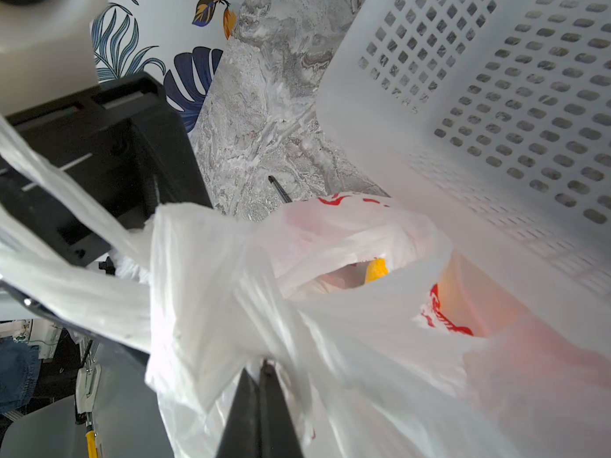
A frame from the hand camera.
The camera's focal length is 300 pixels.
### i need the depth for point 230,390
9.0 centimeters

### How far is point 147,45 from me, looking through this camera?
52.0 centimeters

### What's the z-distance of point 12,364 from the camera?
102.9 centimeters

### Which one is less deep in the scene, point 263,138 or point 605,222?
Point 605,222

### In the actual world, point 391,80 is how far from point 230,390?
24.2 centimeters

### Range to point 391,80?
24.8 centimeters

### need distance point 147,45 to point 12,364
129.8 centimeters

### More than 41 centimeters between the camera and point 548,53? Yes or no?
No

